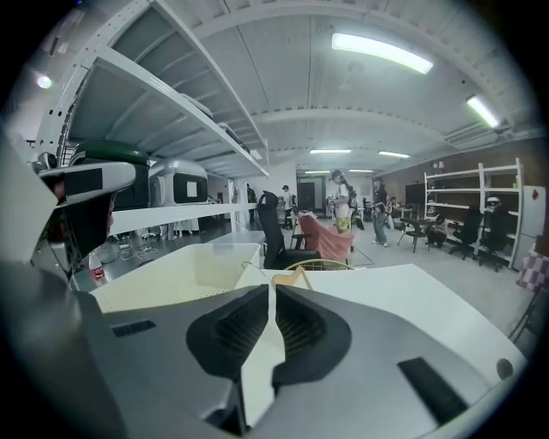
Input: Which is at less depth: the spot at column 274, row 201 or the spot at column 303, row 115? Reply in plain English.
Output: Of the spot at column 274, row 201 and the spot at column 303, row 115, nearest the camera position is the spot at column 274, row 201.
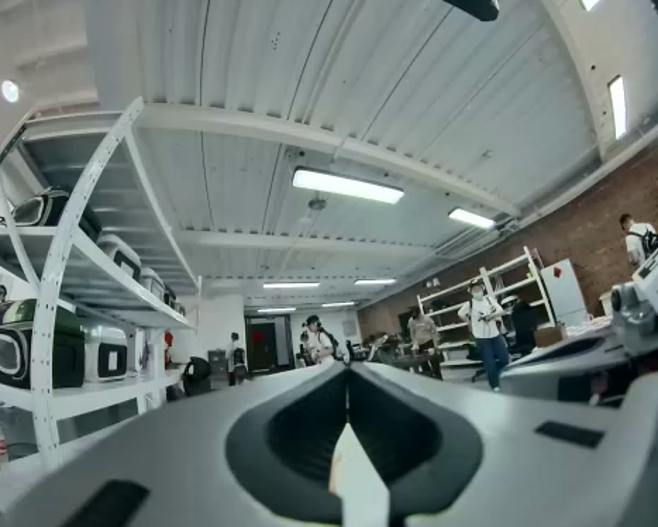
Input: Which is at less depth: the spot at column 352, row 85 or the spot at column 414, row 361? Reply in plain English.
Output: Of the spot at column 352, row 85 and the spot at column 414, row 361, nearest the camera position is the spot at column 352, row 85.
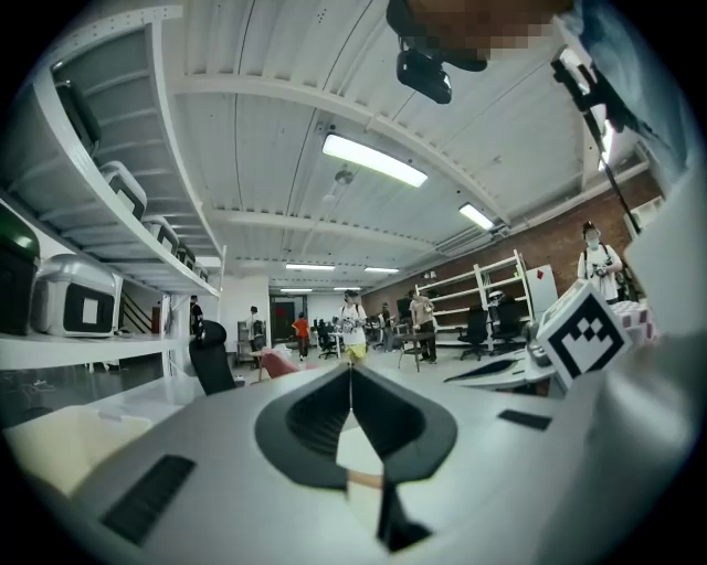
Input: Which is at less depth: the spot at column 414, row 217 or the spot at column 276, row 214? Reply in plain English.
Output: Of the spot at column 414, row 217 and the spot at column 276, row 214, nearest the camera position is the spot at column 276, row 214.
